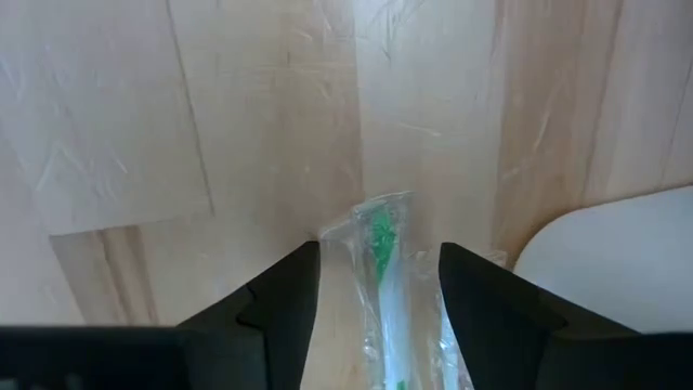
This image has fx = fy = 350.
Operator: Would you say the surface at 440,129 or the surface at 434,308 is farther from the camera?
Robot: the surface at 434,308
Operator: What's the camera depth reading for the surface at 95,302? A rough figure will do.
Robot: 10 cm
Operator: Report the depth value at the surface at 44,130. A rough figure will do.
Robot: 9 cm
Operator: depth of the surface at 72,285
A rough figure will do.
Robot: 10 cm
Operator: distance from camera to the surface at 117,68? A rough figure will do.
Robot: 8 cm
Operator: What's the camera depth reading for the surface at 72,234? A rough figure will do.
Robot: 10 cm
